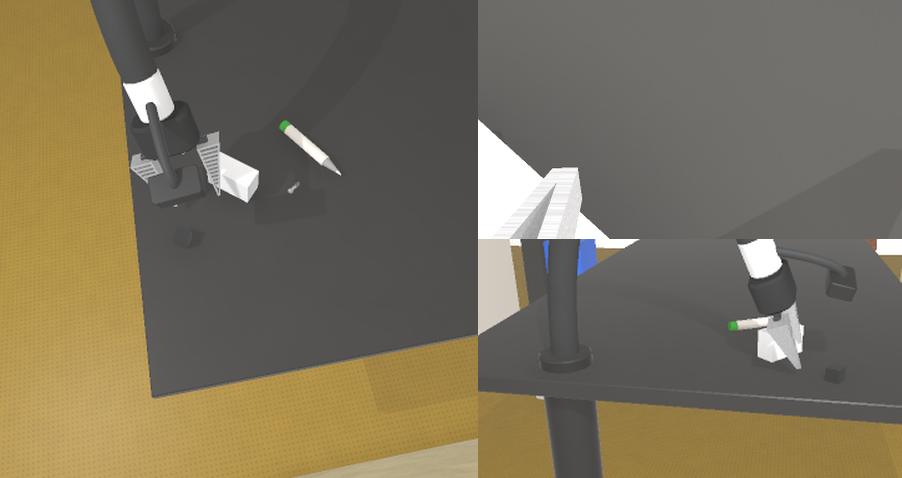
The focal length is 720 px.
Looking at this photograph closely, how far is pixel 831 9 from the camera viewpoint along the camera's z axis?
13.9 cm

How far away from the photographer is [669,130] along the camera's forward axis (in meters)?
0.156

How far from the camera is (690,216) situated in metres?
0.160

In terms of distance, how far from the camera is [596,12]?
152mm

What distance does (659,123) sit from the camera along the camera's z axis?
0.511 feet

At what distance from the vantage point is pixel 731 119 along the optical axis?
151 mm
